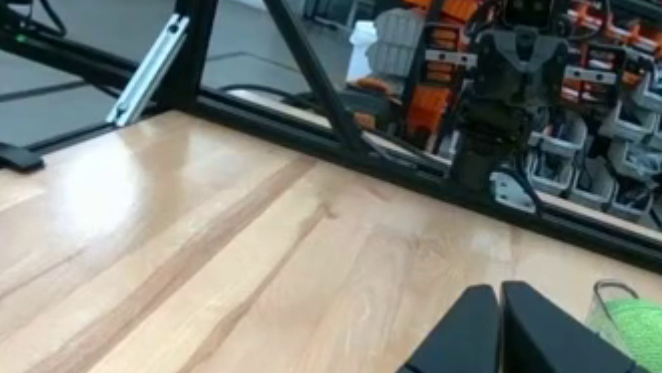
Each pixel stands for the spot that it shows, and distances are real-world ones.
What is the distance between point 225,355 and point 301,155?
1.312 ft

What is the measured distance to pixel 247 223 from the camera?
0.56 metres

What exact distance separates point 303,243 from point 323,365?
0.16m

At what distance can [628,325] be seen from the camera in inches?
12.63

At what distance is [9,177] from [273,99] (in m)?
0.44

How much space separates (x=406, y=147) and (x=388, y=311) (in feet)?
1.29

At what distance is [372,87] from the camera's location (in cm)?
272.1

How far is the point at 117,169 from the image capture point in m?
0.60

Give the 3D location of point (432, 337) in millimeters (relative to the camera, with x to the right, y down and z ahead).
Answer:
(13, 19, 82)

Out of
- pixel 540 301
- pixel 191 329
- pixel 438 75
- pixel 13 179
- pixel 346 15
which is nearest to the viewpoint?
pixel 540 301

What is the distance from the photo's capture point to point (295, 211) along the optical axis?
0.61 meters

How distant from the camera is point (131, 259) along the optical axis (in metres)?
0.47

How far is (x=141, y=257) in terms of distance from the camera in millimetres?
472

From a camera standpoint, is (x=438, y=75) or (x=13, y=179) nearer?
(x=13, y=179)

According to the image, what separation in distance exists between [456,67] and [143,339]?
1.181ft

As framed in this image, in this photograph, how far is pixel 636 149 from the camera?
217.8cm

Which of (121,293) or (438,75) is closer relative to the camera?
(121,293)

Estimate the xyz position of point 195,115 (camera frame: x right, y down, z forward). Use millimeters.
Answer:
(-155, -83, 798)

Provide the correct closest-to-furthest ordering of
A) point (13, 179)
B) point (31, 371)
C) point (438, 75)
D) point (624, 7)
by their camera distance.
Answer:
1. point (31, 371)
2. point (13, 179)
3. point (438, 75)
4. point (624, 7)

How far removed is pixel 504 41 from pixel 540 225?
259mm

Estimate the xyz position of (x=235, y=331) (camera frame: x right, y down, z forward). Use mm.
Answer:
(-57, 91, 415)

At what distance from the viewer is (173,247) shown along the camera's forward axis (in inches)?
19.53

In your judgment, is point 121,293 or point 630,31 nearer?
point 121,293
